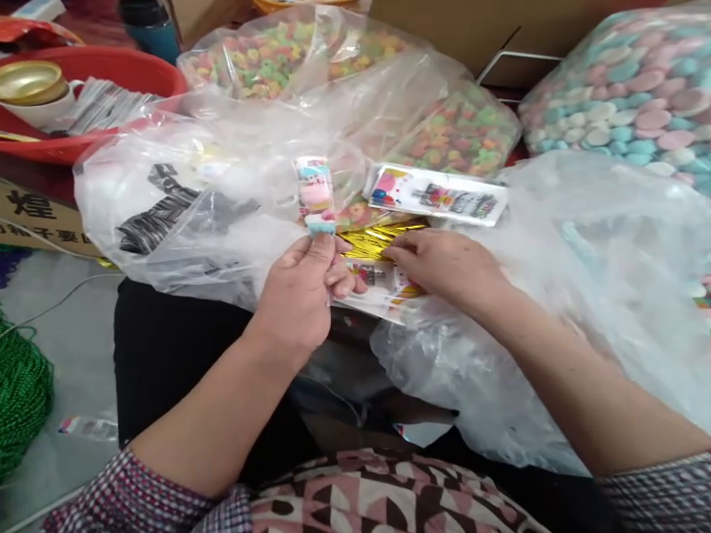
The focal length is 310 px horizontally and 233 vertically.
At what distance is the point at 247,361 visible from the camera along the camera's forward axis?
220 mm

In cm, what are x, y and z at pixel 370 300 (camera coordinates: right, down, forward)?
(1.3, 4.6, 34.2)

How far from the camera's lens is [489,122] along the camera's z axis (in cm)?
42.8

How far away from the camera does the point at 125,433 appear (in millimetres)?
269

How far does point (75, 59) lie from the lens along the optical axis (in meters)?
0.33

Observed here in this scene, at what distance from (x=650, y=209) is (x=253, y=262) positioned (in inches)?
13.27

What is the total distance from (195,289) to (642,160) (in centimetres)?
52.9

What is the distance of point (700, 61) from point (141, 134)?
0.58 metres

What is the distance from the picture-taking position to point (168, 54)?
40.5cm

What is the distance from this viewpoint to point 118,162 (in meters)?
0.24

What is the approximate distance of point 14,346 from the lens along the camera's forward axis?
75.3 centimetres

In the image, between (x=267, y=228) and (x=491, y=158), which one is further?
(x=491, y=158)

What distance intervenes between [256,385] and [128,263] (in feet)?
0.62

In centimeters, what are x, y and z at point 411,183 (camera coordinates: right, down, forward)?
(6.1, -12.5, 34.5)

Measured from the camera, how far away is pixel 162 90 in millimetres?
373

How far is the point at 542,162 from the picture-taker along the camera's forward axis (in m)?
0.36

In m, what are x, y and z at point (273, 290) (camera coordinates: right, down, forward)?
(-0.062, 0.023, 0.226)

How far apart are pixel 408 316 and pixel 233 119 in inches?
13.68

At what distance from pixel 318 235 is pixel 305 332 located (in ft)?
0.32
